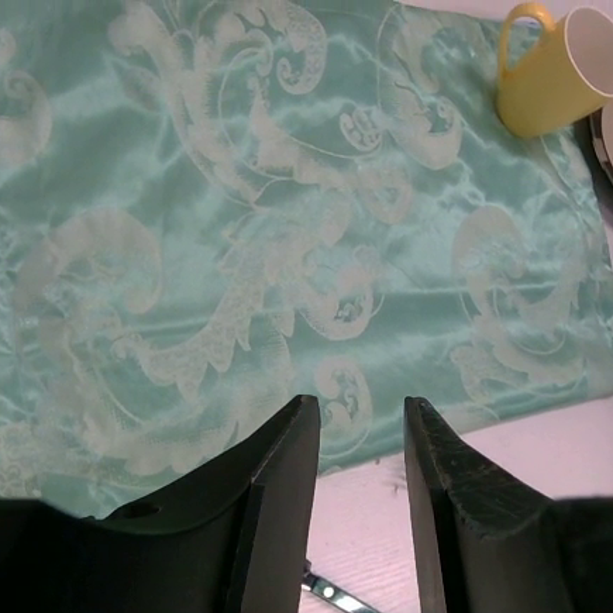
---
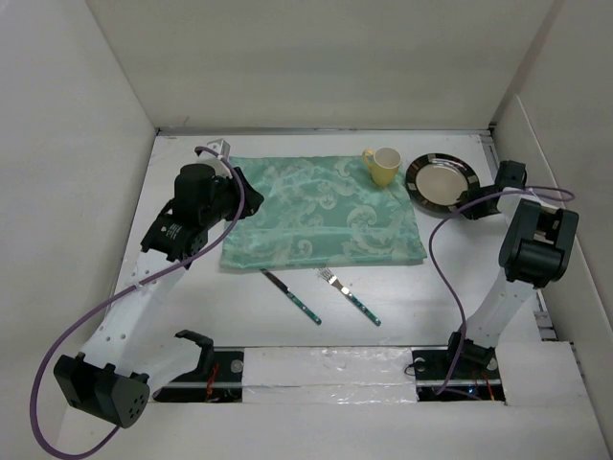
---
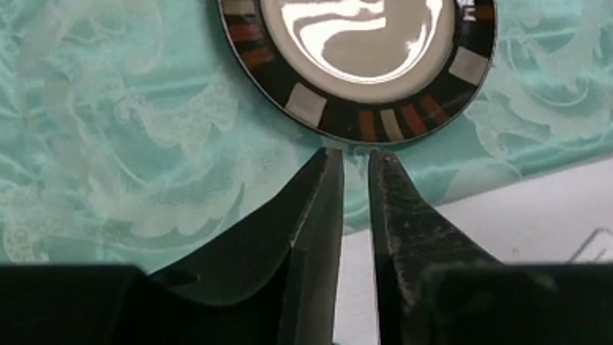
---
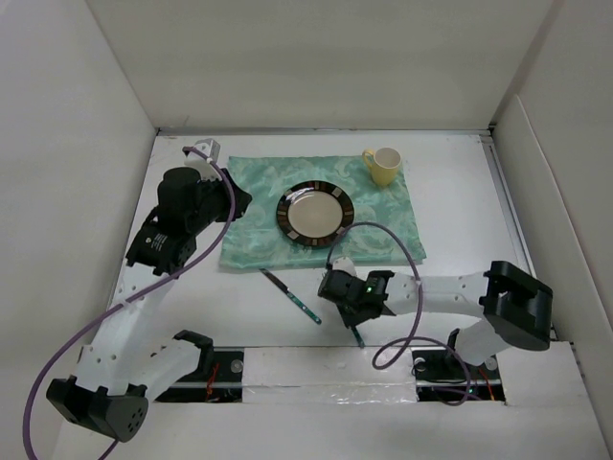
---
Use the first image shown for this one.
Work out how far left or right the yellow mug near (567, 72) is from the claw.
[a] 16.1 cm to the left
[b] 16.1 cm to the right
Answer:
b
